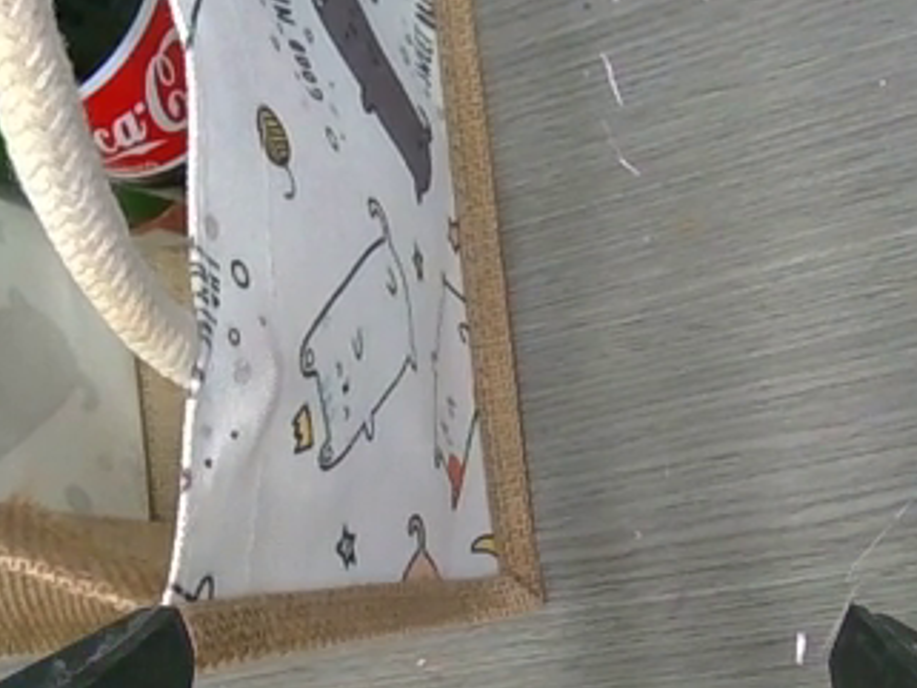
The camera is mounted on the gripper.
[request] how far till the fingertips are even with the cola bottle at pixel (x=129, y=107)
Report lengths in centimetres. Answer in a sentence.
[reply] For the fingertips to be even with the cola bottle at pixel (x=129, y=107), the arm must advance 11.9 cm.
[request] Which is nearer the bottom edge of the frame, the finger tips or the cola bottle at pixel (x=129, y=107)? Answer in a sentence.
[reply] The finger tips are nearer the bottom of the frame than the cola bottle at pixel (x=129, y=107).
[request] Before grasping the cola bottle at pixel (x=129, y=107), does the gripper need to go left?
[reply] yes
